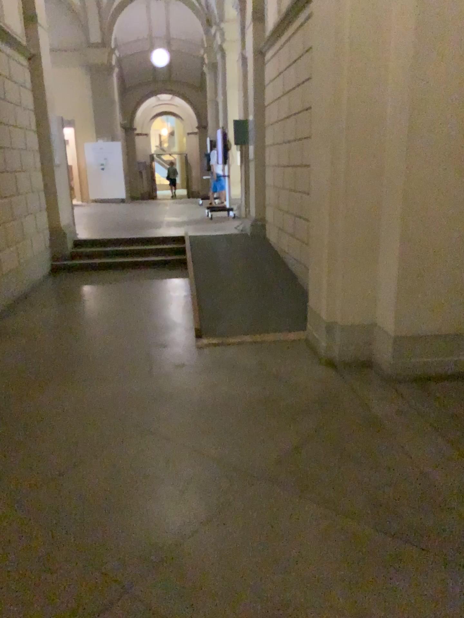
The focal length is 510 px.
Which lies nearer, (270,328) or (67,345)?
(67,345)

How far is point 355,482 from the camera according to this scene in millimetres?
2424

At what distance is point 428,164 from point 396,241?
52 centimetres

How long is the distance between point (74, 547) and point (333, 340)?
7.86 feet

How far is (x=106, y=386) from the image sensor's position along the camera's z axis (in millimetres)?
3580

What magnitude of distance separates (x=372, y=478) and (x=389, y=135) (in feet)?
6.99

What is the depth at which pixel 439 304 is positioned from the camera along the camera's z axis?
11.1 feet

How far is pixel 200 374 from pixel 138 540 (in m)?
1.73

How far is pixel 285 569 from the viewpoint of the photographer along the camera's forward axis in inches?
75.6

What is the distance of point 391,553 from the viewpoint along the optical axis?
1.98m

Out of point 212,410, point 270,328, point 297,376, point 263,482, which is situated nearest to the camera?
point 263,482

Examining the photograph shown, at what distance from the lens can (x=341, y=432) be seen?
288 cm

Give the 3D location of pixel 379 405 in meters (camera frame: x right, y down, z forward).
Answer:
(0.92, 0.64, 3.17)

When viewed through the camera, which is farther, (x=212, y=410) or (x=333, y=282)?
(x=333, y=282)

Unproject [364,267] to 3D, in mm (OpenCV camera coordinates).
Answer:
(948, -243, 3613)

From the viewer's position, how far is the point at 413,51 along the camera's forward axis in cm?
309

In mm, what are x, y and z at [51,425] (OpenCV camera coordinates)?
(-1079, 736, 3057)

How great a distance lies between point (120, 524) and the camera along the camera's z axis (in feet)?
7.17

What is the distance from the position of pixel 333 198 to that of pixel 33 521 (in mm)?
2712

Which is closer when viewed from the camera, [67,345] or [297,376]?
[297,376]

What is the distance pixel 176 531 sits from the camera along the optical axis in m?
2.13

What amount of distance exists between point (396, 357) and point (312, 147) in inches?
67.1

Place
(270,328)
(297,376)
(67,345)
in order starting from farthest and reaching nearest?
(270,328) → (67,345) → (297,376)
